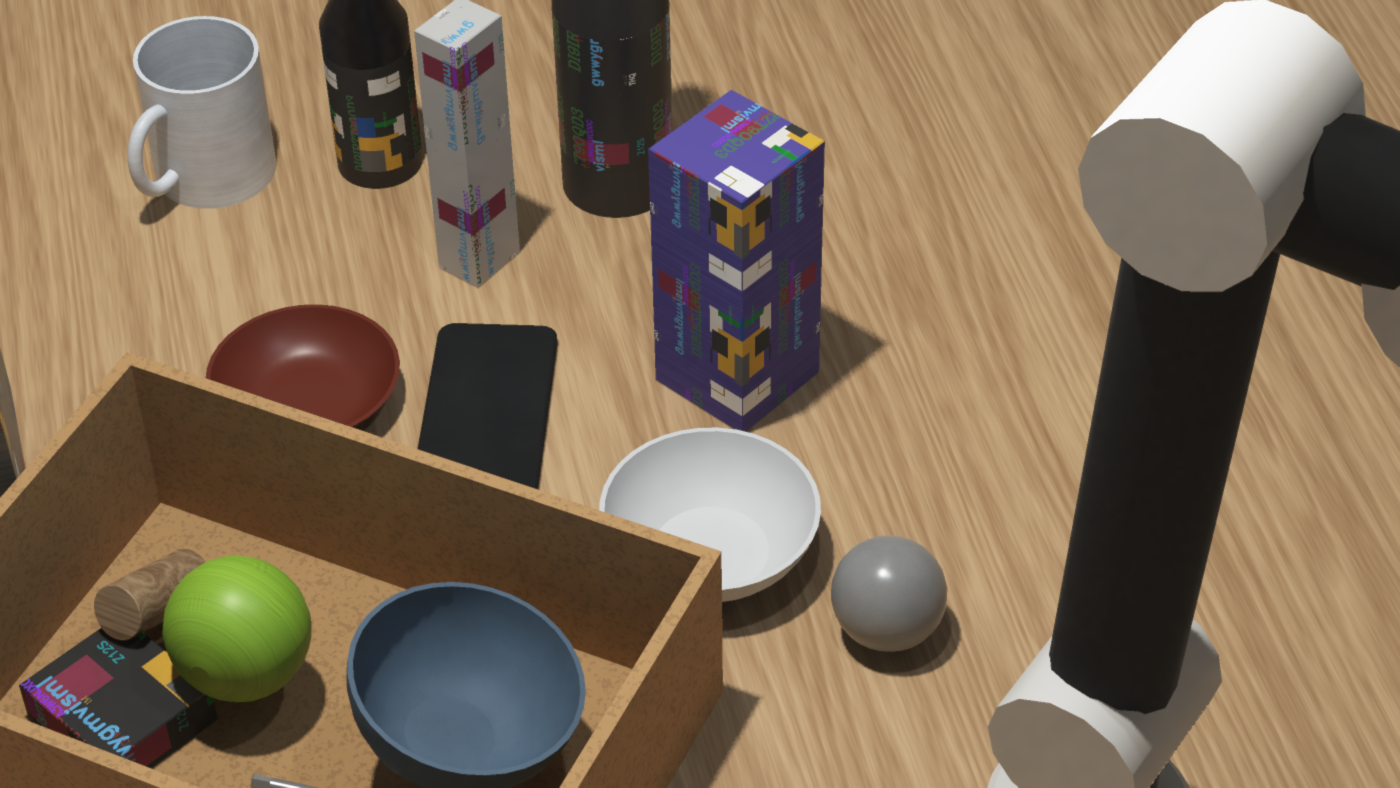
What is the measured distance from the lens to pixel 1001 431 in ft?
5.72

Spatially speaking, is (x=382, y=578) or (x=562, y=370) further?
(x=562, y=370)

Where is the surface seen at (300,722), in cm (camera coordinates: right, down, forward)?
(-22.6, 18.6, 158.3)

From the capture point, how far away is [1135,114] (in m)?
1.12

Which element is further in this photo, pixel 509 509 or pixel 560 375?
pixel 560 375

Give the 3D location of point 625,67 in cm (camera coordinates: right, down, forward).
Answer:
(-4.8, -21.0, 180.1)

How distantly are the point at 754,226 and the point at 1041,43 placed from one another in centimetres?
46.8

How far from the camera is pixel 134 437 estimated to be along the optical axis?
165.1 centimetres

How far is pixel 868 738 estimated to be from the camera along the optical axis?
1574 millimetres

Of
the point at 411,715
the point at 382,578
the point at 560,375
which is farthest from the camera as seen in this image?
the point at 560,375

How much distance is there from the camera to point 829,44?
6.630 feet

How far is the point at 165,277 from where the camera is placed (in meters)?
1.85

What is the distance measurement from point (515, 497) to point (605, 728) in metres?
0.17

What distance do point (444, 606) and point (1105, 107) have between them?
0.68m

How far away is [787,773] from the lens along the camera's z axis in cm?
155.7

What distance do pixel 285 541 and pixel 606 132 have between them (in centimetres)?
35.9

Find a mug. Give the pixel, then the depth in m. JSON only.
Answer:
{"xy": [203, 126], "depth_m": 1.851}

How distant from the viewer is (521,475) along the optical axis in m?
1.71
